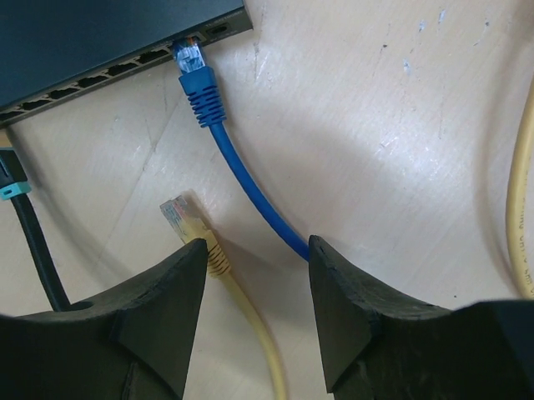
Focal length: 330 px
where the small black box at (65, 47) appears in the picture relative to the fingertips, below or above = above
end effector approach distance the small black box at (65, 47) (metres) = 0.045
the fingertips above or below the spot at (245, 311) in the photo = above
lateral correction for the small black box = left
